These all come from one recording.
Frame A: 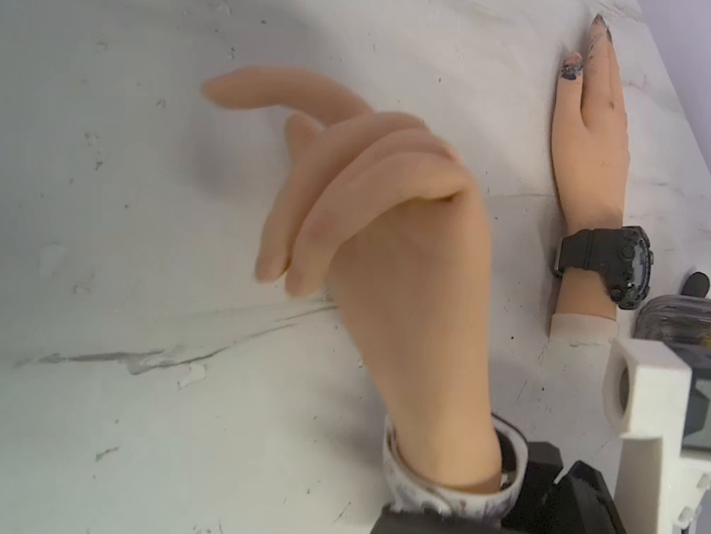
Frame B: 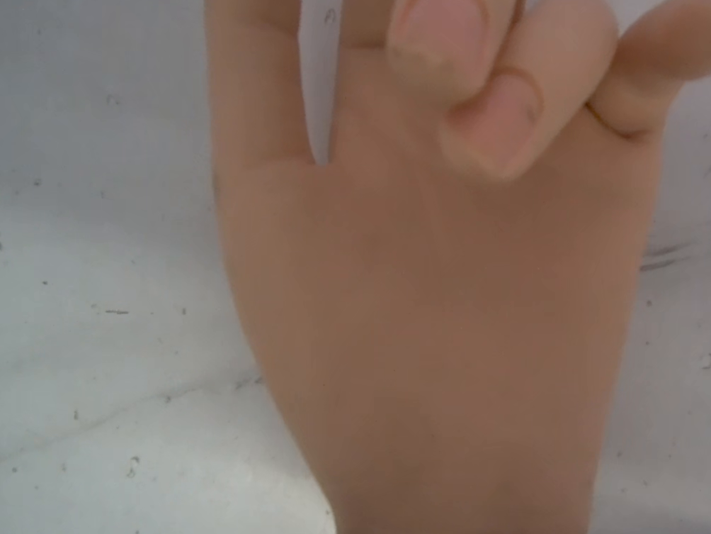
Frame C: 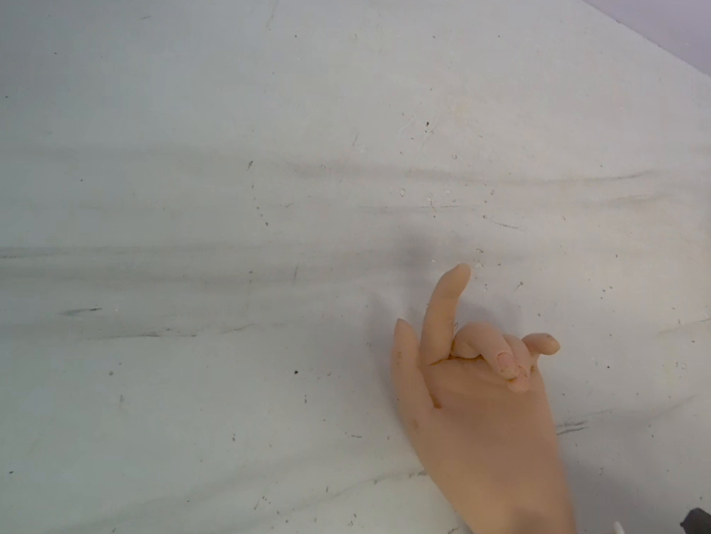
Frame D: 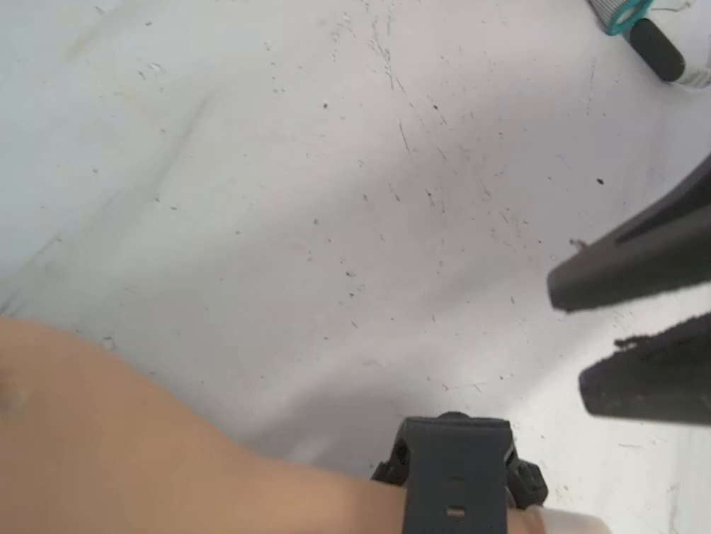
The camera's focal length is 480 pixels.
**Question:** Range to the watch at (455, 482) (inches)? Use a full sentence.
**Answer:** The distance between the camera and the watch at (455, 482) comes out to 3.8 inches.

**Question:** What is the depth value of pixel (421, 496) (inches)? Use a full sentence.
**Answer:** The camera sees pixel (421, 496) at a depth of 3.7 inches.

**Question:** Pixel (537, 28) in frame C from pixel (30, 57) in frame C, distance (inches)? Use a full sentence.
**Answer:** The straight-line distance between pixel (537, 28) in frame C and pixel (30, 57) in frame C is 14.7 inches.

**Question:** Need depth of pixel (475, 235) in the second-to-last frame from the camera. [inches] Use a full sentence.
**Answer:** Pixel (475, 235) in the second-to-last frame lies at roughly 13.0 inches from the camera.

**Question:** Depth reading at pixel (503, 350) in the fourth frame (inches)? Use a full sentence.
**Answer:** Seen from the camera, pixel (503, 350) in the fourth frame lies at a depth of 7.4 inches.

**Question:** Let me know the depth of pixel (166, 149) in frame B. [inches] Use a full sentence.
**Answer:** From where the picture was taken, pixel (166, 149) in frame B is about 5.4 inches away.

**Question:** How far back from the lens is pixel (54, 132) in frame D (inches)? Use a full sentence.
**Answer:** The distance from the camera to pixel (54, 132) in frame D is 7.9 inches.

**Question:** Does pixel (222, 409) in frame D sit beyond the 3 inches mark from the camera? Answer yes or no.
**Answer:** Yes

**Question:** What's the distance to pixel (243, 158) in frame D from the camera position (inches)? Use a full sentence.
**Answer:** Along the camera's viewing axis, pixel (243, 158) in frame D is 8.3 inches out.

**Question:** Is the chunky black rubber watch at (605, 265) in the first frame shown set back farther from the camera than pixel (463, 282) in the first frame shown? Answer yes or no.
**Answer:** Yes

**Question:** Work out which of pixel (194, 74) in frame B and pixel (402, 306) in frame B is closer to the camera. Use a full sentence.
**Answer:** From the camera's viewpoint, the closer of pixel (194, 74) in frame B and pixel (402, 306) in frame B is pixel (402, 306) in frame B.

